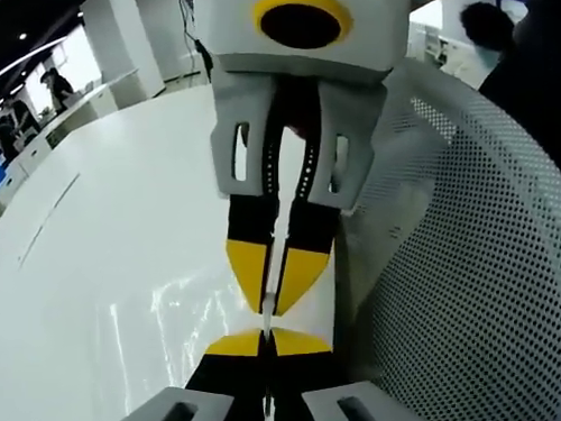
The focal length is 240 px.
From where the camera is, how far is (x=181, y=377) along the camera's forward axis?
0.151m

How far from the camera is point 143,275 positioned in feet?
0.743

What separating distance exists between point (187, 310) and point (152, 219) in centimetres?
14.9

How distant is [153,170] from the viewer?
37.1 centimetres

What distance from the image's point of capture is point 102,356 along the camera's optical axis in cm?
15.9

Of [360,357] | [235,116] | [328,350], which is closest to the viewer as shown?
[328,350]

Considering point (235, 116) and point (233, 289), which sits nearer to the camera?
point (235, 116)

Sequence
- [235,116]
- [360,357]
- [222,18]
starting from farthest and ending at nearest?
1. [360,357]
2. [235,116]
3. [222,18]

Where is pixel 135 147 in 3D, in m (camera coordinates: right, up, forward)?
(-0.329, 0.148, 0.458)

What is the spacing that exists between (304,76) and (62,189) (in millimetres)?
648

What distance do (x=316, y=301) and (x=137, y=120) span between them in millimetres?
714

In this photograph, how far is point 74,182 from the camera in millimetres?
419

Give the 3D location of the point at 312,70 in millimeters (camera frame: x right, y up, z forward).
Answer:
(15, 60, 89)

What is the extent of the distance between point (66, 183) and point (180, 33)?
4764mm

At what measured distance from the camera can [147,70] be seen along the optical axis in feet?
11.380

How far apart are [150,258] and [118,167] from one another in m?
0.292

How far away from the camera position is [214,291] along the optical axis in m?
0.208

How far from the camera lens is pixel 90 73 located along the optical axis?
121.71 inches

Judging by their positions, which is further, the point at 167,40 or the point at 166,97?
the point at 167,40

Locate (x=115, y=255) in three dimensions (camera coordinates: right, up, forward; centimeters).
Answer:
(-21.4, -5.7, 25.1)

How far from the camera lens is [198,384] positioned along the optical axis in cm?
5.9

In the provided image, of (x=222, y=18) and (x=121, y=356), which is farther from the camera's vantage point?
(x=121, y=356)

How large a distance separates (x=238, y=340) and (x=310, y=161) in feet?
0.298
